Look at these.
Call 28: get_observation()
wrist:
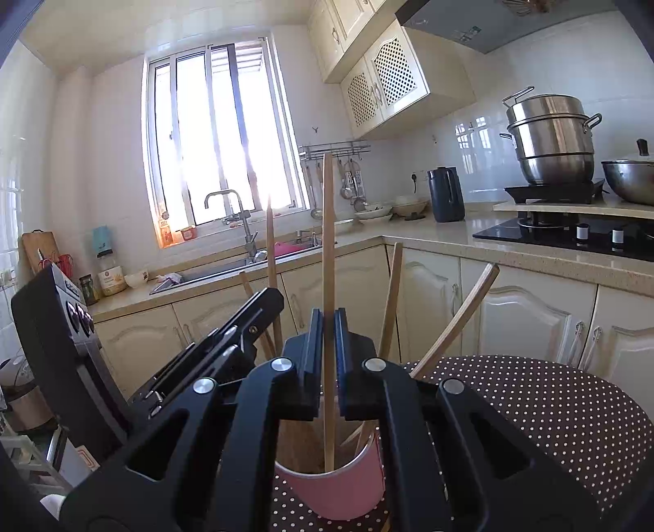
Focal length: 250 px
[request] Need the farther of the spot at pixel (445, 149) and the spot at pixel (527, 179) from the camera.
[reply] spot at pixel (445, 149)
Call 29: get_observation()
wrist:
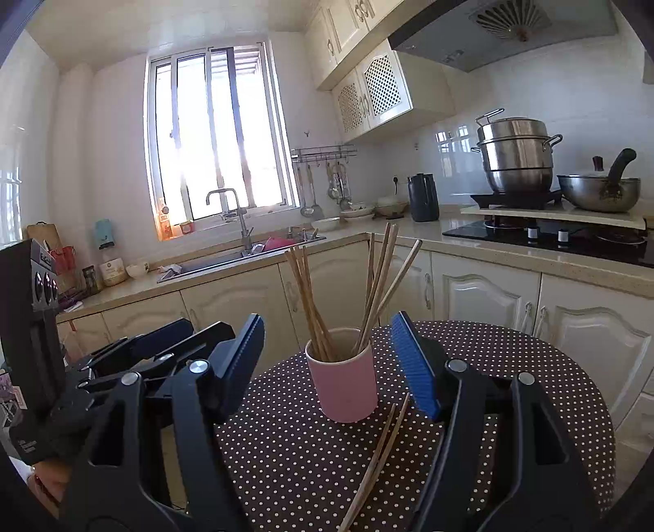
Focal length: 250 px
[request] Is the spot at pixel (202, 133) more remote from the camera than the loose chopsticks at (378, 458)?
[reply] Yes
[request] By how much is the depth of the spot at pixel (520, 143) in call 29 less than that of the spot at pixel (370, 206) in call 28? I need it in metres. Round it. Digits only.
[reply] 0.9
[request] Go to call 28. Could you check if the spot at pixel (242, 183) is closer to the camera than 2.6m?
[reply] Yes
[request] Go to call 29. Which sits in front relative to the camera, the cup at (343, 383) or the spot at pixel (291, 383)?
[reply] cup at (343, 383)
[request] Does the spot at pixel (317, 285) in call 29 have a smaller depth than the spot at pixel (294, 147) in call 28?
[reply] Yes
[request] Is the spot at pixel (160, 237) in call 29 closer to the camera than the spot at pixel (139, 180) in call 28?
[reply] No
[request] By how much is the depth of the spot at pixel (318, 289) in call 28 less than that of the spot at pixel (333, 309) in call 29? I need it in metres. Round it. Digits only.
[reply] 0.2
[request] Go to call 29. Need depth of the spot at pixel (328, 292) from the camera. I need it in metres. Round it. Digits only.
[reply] 1.1
